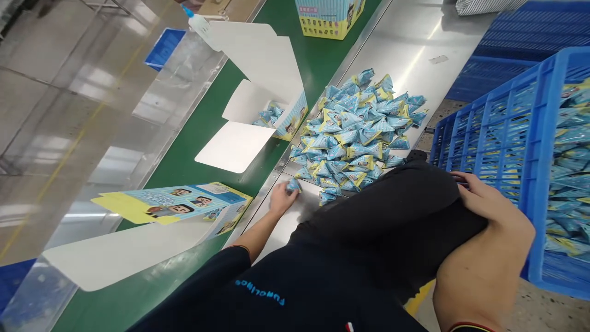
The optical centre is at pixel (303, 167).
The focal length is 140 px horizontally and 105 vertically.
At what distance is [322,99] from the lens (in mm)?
563

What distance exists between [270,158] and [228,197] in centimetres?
26.1

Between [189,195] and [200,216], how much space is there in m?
0.230

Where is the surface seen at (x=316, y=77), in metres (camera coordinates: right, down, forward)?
(0.080, -0.712, 0.863)

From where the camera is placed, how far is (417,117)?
0.497 meters

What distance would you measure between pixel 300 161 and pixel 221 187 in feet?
1.200

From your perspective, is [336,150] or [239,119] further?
[239,119]

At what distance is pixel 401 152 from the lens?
1.711ft

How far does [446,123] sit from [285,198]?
0.830m

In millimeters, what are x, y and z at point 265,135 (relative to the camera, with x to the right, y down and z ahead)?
(-120, -134, 465)

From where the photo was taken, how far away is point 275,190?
0.491 meters

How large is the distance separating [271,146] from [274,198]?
11.84 inches

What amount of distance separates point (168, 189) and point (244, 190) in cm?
27.3

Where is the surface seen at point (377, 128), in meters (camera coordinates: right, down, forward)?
(0.234, -0.162, 0.455)

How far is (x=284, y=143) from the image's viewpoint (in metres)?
0.622

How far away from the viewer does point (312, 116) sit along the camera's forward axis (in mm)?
617

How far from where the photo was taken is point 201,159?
0.458 metres

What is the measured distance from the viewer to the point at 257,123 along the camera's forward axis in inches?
24.20

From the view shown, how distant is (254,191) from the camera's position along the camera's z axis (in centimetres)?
64.2
